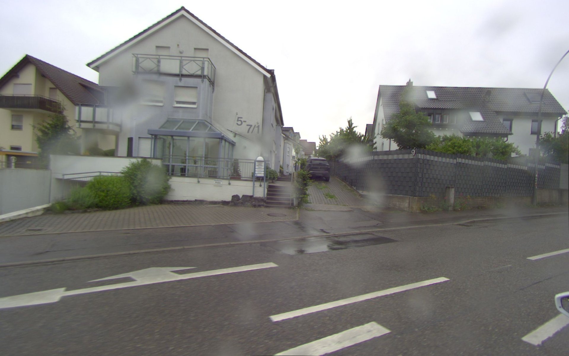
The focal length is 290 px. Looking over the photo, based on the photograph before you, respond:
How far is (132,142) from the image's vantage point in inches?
643

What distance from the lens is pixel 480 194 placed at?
15.9m

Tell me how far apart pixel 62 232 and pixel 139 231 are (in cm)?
161

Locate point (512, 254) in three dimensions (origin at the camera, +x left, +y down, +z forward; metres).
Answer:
(-4.87, 1.55, 6.30)

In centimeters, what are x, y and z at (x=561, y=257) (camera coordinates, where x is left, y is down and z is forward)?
(-575, 155, 609)

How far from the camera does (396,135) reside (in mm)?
14732

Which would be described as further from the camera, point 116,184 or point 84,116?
point 84,116

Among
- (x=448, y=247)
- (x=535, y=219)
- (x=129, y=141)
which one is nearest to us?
(x=448, y=247)

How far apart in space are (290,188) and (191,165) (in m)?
6.77

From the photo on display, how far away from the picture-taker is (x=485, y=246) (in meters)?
7.00

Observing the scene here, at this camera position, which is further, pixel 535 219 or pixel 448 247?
pixel 535 219

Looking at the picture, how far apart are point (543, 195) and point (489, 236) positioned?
1606cm

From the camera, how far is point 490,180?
643 inches

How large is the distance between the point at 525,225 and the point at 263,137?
13.6 m

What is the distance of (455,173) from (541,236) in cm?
645

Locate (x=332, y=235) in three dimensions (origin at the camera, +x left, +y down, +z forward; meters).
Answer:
(-1.28, 1.46, 8.08)

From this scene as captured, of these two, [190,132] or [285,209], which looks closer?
[285,209]

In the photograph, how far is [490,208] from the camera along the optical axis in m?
14.9

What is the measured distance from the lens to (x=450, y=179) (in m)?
14.3

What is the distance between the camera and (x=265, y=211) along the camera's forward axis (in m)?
11.1

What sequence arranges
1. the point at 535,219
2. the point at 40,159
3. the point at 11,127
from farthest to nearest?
1. the point at 11,127
2. the point at 40,159
3. the point at 535,219

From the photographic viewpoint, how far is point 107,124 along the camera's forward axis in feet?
55.5

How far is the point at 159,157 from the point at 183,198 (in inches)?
88.5
